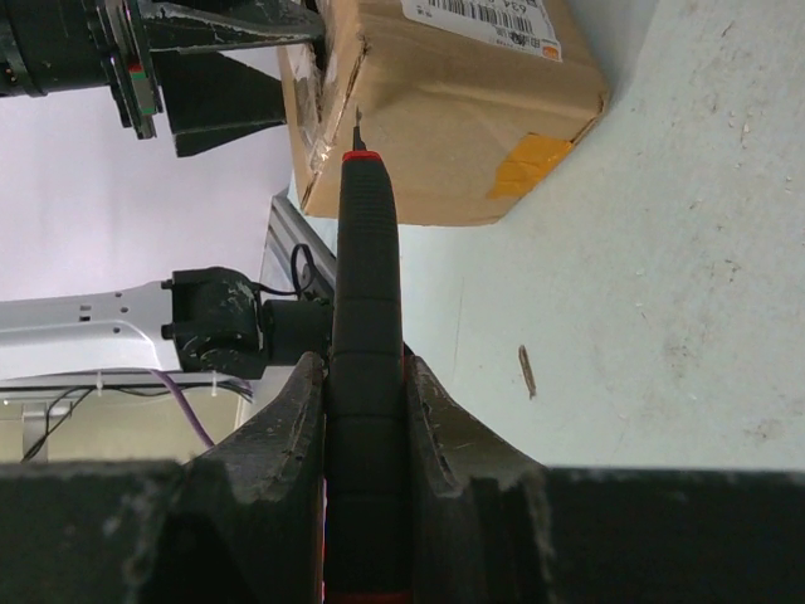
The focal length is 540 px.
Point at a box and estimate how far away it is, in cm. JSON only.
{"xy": [448, 112], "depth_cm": 21.6}
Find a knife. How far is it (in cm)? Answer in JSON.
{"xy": [365, 277], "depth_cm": 13.6}
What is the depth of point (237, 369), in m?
0.469
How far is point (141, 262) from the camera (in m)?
0.754
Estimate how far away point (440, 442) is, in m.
0.093
